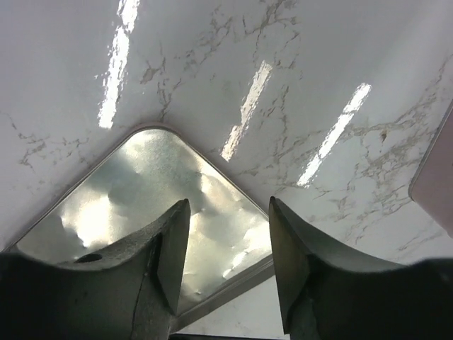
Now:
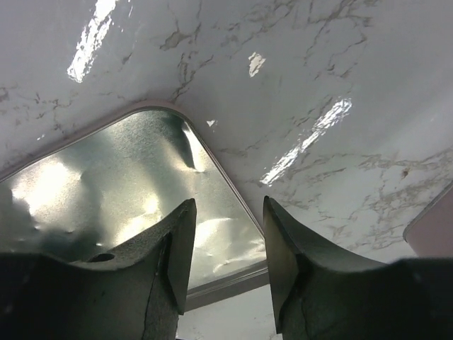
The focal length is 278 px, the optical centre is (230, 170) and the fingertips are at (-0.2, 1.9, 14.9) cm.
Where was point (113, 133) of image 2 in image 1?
[122, 155]
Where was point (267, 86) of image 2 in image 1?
[230, 90]
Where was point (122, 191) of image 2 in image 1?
[142, 202]
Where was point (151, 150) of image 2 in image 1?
[155, 163]
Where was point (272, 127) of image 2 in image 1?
[246, 122]
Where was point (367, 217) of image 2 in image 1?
[365, 184]
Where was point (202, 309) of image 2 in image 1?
[239, 300]
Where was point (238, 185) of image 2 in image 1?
[234, 178]
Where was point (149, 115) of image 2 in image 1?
[146, 135]
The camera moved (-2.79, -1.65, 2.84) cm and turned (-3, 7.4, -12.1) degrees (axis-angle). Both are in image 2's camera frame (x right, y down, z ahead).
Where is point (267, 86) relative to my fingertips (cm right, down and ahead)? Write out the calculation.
Same point in image 1: (230, 90)
Lens distortion: small
With the camera's turn undone = (230, 90) rotated by (3, -7.4, 12.1) degrees = (213, 72)
Parallax in x = 213 − 267 = -54 px
Pixels from centre = 213 − 230 = -17 px
Depth = (focal length × move right − pixels from centre × move ahead) / parallax = (278 × (-2.79) − (-17) × 2.84) / (-54) = (-775.62 − (-48.28)) / (-54) = -727.34 / (-54) = 13.5 cm
Right of the camera = (x − centre x) × depth / focal length = (267 − 230) × 13.5 / 278 = 1.8 cm
Down from the camera = (y − centre y) × depth / focal length = (86 − 170) × 13.5 / 278 = -4.1 cm
From the fingertips = (right, down, depth) − fingertips = (1.8, -4.1, 13.5) − (-0.2, 1.9, 14.9) = (2.0, -6.0, -1.4) cm
Between the fingers? no
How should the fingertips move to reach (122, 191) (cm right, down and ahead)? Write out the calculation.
Same point in image 1: (142, 202)
Lens distortion: small
With the camera's turn undone = (142, 202) rotated by (3, -7.4, 12.1) degrees = (98, 165)
Parallax in y = 165 − 191 = -26 px
Pixels from centre = 165 − 170 = -5 px
Depth = (focal length × move down − pixels from centre × move ahead) / parallax = (278 × (-1.65) − (-5) × 2.84) / (-26) = (-458.7 − (-14.2)) / (-26) = -444.5 / (-26) = 17.1 cm
Right of the camera = (x − centre x) × depth / focal length = (122 − 230) × 17.1 / 278 = -6.6 cm
Down from the camera = (y − centre y) × depth / focal length = (191 − 170) × 17.1 / 278 = 1.3 cm
From the fingertips = (right, down, depth) − fingertips = (-6.6, 1.3, 17.1) − (-0.2, 1.9, 14.9) = (-6.4, -0.6, 2.2) cm
Between the fingers? no
